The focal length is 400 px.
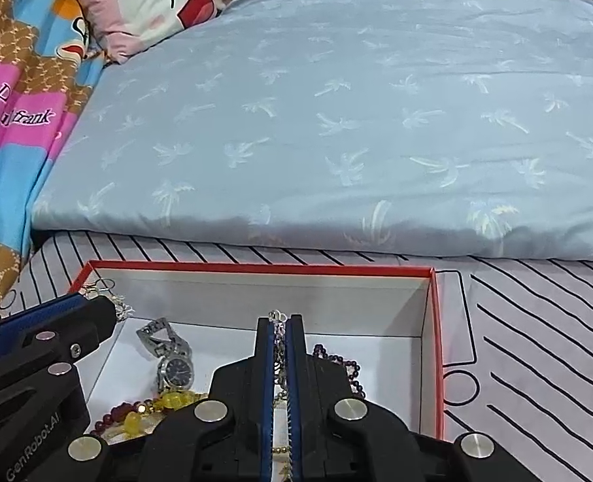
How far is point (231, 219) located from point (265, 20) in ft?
1.970

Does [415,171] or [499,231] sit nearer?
[499,231]

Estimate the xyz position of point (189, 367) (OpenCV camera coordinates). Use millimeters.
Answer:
(-69, 83, 250)

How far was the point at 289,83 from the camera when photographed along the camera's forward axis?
1.565 feet

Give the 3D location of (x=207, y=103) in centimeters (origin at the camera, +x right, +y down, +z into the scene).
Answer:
(-10.9, -17.0, 47.1)

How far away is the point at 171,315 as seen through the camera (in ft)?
0.920

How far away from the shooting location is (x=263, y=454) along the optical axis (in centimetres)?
7.1

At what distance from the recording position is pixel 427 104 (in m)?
0.398

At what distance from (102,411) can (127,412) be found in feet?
0.082

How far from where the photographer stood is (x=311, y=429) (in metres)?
0.077

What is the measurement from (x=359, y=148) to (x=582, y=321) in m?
0.235

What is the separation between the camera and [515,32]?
0.560m

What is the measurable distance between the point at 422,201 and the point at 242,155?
17.3 centimetres

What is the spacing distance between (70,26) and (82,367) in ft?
2.268

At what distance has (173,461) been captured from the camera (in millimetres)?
62

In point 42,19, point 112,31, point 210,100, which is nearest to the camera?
point 210,100

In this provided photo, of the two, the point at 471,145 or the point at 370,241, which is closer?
the point at 370,241

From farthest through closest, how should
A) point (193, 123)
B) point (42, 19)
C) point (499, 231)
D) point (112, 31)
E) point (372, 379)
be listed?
point (112, 31) > point (42, 19) > point (193, 123) > point (499, 231) > point (372, 379)

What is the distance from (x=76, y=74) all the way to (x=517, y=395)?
70.2 cm

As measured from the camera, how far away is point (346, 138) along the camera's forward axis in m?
0.368

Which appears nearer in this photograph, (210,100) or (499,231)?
(499,231)

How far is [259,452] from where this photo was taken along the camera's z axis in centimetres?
7.1

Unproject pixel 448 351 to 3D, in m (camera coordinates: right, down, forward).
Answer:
(0.096, 0.069, 0.236)
